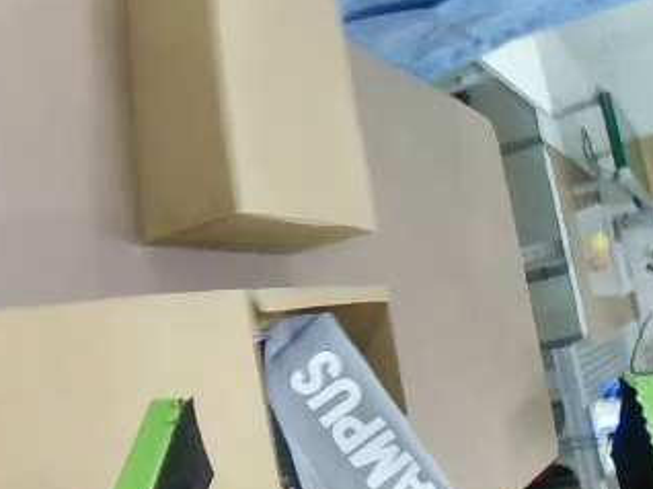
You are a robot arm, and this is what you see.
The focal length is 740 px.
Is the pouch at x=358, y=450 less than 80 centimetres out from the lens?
Yes
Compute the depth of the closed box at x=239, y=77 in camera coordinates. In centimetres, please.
47.1
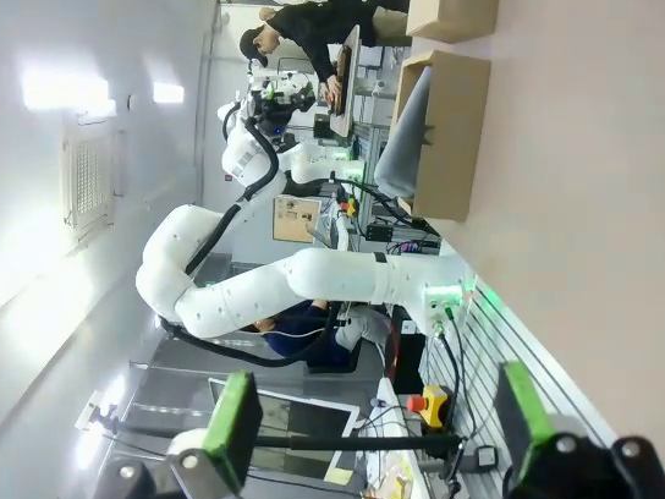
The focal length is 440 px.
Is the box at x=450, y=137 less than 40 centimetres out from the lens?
No
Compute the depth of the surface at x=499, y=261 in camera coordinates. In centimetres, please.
51.4
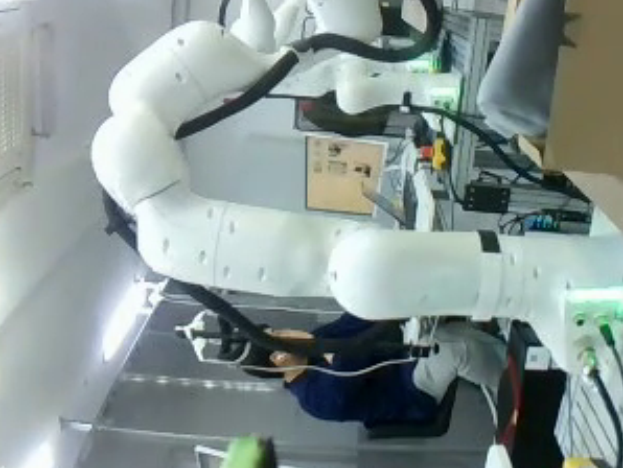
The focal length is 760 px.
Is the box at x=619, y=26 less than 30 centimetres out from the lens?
No
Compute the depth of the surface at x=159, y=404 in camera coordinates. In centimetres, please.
428.8
